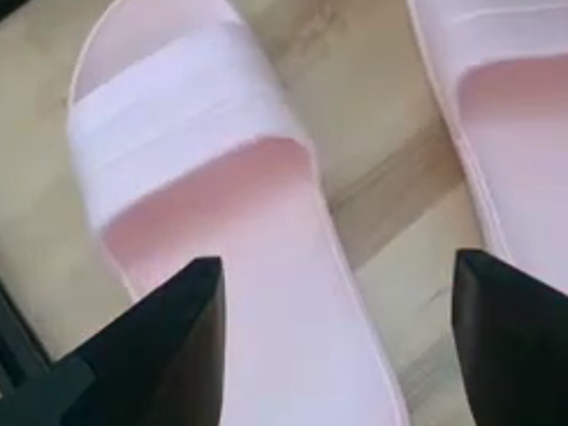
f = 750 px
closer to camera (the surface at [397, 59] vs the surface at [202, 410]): The surface at [202, 410].
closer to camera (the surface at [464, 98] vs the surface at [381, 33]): The surface at [464, 98].
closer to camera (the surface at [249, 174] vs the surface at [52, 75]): The surface at [249, 174].
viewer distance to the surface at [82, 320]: 33.7cm.
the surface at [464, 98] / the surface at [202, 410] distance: 23.3cm.
